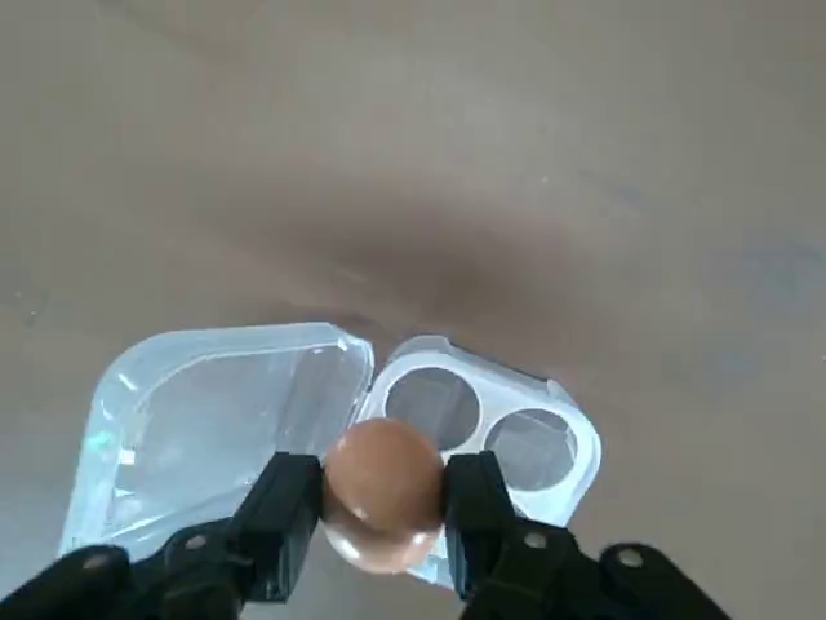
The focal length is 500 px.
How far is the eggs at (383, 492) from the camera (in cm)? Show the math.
Actual span ≈ 4.1 cm
Endpoints: (383, 419), (383, 574)
Apparent span = 574 - 419 = 155 px
Depth = focal length · actual span / apparent span = 500 · 4.1 / 155 = 13.2 cm
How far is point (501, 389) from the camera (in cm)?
21.0
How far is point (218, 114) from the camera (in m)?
0.219
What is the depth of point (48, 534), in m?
0.281
